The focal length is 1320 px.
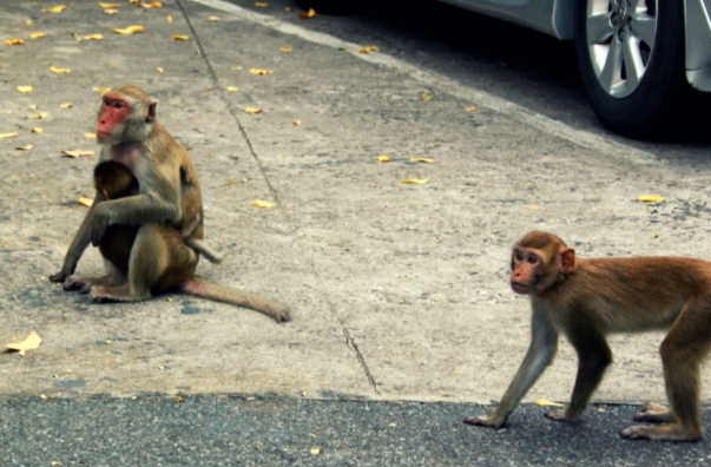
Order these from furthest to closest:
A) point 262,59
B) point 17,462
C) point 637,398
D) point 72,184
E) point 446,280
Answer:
point 262,59, point 72,184, point 446,280, point 637,398, point 17,462

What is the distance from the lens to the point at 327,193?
18.7 ft

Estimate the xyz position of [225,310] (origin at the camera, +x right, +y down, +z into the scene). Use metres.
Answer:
(-0.44, 0.26, 4.51)

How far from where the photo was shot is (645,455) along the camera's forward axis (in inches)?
140

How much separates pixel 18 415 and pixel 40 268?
1.28 meters

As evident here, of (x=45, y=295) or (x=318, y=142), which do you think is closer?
(x=45, y=295)

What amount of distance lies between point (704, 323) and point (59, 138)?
3.76 metres

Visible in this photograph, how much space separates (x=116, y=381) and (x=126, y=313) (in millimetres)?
645

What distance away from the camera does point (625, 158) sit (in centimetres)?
618

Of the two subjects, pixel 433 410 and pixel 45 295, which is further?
pixel 45 295

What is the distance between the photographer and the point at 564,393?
3.96m

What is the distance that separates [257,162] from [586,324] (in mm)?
2774

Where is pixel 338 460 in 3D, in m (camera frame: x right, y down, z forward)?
(-0.04, 0.59, 3.42)

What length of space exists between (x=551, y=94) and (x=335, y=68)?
4.19ft

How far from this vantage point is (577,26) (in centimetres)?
664

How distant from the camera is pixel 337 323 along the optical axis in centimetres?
438

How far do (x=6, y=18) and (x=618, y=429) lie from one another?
6.31 meters

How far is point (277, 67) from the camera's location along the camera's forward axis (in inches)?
306

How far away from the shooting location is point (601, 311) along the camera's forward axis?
3635 mm

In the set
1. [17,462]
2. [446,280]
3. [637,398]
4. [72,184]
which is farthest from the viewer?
[72,184]

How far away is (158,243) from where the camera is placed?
4.54 meters

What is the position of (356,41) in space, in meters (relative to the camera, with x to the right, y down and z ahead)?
(0.01, -1.24, 8.52)
